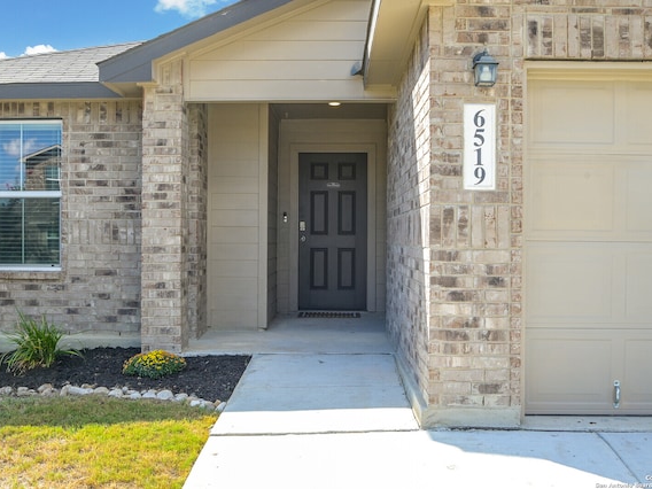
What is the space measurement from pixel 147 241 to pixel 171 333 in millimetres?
944

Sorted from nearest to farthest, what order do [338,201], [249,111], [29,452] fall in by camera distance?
[29,452], [249,111], [338,201]

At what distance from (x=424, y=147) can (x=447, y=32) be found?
754 mm

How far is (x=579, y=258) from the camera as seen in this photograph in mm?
3869

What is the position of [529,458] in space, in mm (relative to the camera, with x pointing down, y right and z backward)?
(1239, 1179, -3261)

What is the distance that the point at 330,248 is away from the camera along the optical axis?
8.32 m

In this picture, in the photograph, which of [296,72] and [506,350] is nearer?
[506,350]

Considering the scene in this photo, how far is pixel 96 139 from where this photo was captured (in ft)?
20.4

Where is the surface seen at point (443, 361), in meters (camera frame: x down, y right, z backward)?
(0.76, 0.77, -3.68)

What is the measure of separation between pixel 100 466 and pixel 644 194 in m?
3.90

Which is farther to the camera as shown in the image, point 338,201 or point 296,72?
point 338,201

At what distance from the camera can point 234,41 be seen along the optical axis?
18.4 feet

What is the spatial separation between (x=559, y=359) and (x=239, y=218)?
4208 mm

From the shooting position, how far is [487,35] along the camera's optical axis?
12.0ft

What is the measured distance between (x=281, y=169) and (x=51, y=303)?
354 centimetres

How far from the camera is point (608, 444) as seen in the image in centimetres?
344

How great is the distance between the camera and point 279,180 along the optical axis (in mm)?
8173

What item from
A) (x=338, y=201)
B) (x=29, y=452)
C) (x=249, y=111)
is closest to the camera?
(x=29, y=452)

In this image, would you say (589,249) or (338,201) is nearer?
(589,249)

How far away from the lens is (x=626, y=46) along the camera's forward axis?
12.1 feet

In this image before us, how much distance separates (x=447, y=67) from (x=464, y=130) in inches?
16.8

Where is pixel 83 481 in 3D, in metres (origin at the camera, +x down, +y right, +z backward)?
(1.30, -1.33, -3.08)

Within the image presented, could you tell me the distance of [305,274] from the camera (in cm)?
831
